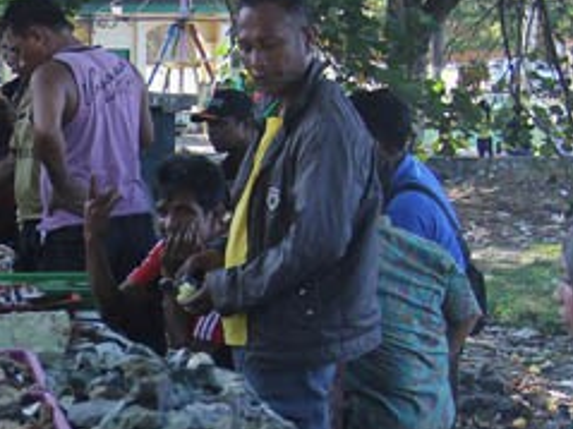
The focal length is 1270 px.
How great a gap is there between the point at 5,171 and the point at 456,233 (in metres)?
2.29

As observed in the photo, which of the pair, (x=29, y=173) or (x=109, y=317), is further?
(x=29, y=173)

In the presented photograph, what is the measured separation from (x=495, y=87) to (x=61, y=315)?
9.03ft

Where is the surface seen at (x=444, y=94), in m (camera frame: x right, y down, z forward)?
(0.70, -0.53, 5.77)

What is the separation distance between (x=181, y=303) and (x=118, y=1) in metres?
24.4

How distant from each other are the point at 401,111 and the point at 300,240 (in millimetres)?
1644

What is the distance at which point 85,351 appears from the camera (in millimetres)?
3740

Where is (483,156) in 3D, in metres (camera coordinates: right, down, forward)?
(3.00, -0.88, 19.89)

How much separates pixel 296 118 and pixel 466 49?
24958 millimetres

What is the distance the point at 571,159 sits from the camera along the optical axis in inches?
230

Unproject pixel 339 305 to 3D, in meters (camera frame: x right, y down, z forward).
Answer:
(0.15, 0.26, 3.60)

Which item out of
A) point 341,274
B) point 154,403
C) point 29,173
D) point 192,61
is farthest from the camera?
point 192,61

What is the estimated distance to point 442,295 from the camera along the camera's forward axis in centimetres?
467

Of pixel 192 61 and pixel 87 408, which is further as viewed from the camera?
pixel 192 61

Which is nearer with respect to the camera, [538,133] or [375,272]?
[375,272]

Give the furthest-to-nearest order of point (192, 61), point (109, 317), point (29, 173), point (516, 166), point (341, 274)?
point (192, 61)
point (516, 166)
point (29, 173)
point (109, 317)
point (341, 274)

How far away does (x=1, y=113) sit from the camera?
6452 millimetres

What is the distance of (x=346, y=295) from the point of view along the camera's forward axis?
361 centimetres

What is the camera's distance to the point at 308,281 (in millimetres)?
3539

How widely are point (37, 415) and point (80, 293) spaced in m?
1.70

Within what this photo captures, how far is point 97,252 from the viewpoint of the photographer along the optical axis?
451 cm

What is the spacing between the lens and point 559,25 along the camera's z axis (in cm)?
631

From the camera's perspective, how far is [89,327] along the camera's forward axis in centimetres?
416
